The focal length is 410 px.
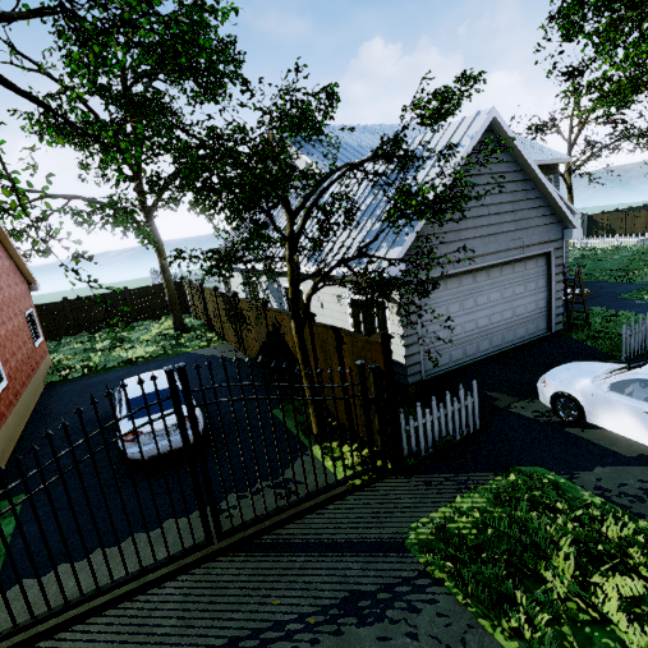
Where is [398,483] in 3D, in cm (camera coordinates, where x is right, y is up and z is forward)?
(133, -284, 726)

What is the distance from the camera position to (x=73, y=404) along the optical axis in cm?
1332

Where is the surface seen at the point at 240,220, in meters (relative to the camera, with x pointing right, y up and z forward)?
(-1.43, 1.80, 7.13)

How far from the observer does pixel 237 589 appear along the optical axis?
5555 mm

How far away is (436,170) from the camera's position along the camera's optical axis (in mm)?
9838

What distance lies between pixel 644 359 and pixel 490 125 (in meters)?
7.43

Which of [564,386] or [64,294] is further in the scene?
[64,294]

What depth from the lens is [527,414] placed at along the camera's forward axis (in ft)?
29.3

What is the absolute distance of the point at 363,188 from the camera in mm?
12611

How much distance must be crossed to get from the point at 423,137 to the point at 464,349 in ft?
20.0

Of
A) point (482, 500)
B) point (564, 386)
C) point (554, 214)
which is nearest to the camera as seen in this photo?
point (482, 500)

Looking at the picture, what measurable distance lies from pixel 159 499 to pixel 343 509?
3505 millimetres

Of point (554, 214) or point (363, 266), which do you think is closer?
point (363, 266)

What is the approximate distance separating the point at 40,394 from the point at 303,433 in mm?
11151

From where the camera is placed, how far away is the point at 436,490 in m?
6.94

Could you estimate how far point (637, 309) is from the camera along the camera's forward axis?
1490 centimetres

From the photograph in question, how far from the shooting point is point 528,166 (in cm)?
1051

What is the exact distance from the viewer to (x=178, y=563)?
243 inches

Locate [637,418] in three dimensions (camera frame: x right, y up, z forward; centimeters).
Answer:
(549, -165, 707)

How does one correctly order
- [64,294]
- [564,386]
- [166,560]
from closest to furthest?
[166,560] → [564,386] → [64,294]

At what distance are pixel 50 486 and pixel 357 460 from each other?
642 centimetres

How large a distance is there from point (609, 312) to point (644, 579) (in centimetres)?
1219

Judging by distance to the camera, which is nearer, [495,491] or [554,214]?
[495,491]
